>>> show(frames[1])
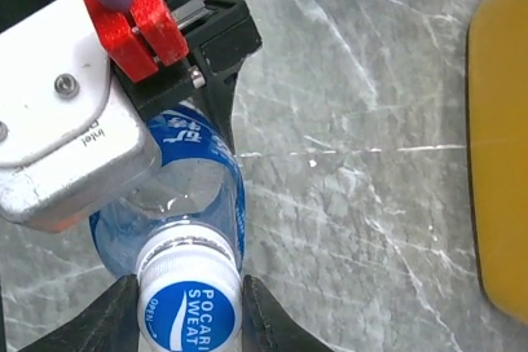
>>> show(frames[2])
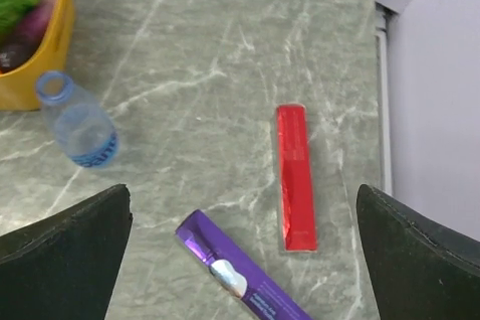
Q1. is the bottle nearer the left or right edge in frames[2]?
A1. left

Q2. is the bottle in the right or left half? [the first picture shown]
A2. left

